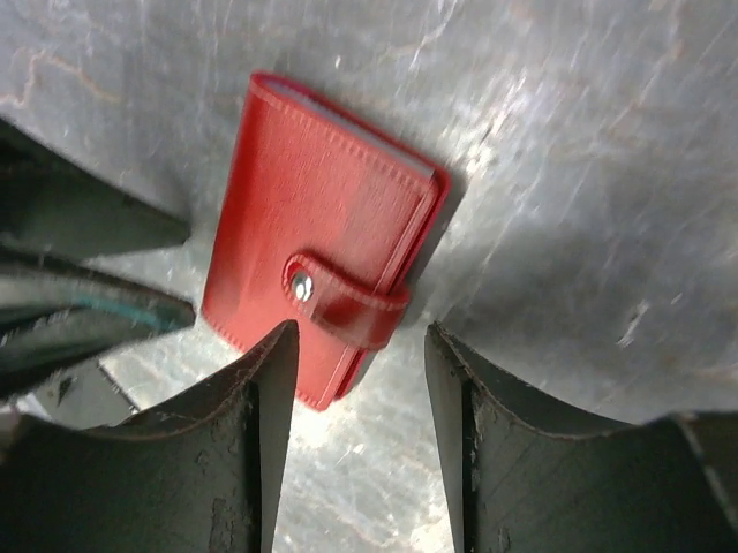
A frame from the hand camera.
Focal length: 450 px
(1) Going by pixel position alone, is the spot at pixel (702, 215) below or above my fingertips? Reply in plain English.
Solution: The spot at pixel (702, 215) appears above the fingertips in the image.
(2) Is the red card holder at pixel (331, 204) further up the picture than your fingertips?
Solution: Yes.
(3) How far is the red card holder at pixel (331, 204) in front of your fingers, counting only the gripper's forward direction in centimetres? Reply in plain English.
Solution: 2.8 cm forward.
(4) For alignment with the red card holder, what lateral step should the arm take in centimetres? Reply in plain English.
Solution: 0.9 cm left, approximately.
